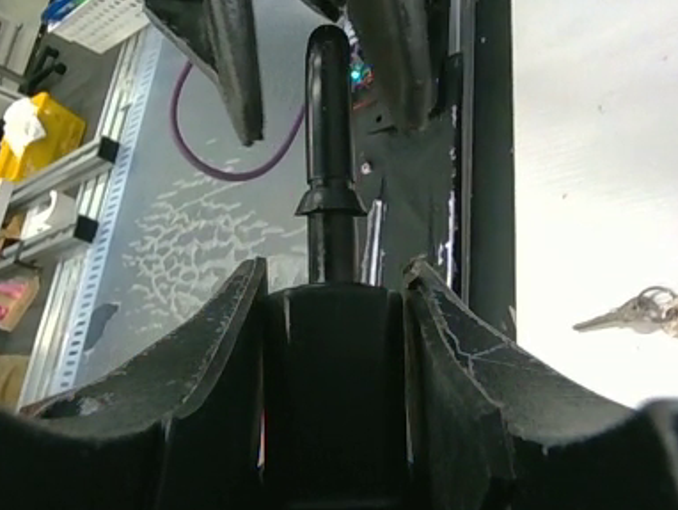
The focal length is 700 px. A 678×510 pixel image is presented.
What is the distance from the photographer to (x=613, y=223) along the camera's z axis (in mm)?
381

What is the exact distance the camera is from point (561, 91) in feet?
1.424

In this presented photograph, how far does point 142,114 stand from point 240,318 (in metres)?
0.796

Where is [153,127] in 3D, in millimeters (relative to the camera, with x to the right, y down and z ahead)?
(-220, -152, 814)

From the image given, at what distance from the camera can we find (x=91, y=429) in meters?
0.065

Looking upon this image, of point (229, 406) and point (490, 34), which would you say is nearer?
point (229, 406)

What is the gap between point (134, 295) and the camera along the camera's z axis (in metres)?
0.706

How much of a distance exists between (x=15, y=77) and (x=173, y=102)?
3.673 metres

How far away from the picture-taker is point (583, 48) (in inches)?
17.02

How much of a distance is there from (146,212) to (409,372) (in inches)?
26.42

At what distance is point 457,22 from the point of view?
51.6 cm

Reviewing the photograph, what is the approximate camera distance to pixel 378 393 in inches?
4.37

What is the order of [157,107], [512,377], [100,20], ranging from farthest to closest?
[100,20]
[157,107]
[512,377]

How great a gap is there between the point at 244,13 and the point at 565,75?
1.155 ft

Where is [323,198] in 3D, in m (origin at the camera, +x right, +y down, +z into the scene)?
(-0.003, -0.010, 0.126)

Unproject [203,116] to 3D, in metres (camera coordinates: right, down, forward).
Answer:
(-0.147, -0.150, 0.742)

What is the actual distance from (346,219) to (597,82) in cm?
34.5

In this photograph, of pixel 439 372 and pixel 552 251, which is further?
pixel 552 251

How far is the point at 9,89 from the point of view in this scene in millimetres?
3636

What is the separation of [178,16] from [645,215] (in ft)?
0.940

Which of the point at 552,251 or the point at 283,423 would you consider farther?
the point at 552,251

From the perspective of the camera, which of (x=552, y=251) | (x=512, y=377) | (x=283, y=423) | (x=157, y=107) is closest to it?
(x=512, y=377)

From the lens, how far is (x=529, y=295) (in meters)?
0.403
